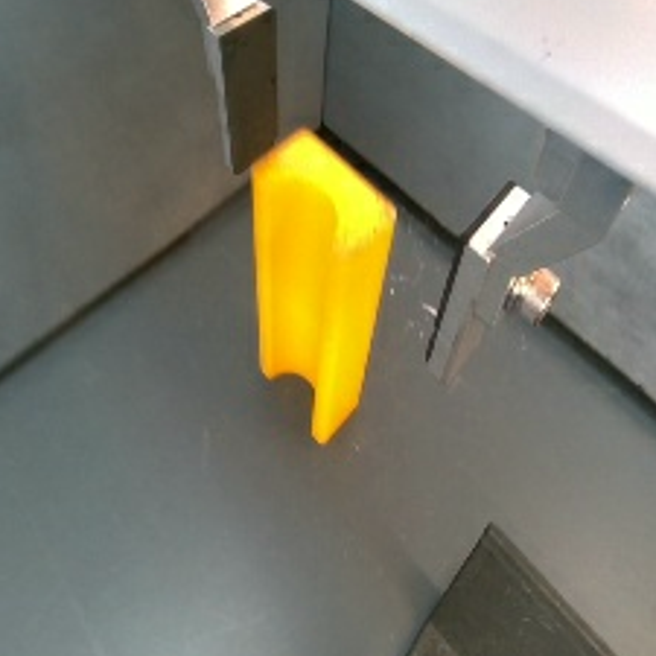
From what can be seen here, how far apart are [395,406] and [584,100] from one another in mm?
184

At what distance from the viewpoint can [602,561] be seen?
0.704 feet

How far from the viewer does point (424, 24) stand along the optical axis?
3.21 inches

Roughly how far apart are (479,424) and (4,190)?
0.848ft

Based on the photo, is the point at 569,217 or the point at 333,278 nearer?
the point at 569,217

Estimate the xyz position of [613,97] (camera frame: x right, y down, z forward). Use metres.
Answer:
(0.040, -0.024, 0.065)

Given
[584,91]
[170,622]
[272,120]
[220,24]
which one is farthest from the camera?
[170,622]

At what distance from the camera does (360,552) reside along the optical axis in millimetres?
207

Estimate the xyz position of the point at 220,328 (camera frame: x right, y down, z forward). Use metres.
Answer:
(-0.061, 0.000, 0.256)

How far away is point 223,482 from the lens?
0.22 meters

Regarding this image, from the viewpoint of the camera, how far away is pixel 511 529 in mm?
218

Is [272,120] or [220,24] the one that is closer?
[220,24]

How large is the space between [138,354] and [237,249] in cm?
7.8

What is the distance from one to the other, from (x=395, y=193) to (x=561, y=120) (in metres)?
0.25

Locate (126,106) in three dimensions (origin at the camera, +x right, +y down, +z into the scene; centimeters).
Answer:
(-11.4, -9.4, 25.3)

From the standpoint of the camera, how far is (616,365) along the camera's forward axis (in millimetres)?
251

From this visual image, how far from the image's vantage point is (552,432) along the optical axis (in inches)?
9.58

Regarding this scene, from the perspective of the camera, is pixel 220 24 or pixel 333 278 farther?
pixel 333 278

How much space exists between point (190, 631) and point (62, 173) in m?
0.18

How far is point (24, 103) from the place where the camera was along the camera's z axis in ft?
0.73

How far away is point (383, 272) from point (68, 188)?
6.95 inches

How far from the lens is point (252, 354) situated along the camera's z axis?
0.820 feet

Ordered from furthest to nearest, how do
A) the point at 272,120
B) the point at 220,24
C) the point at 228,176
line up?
1. the point at 228,176
2. the point at 272,120
3. the point at 220,24
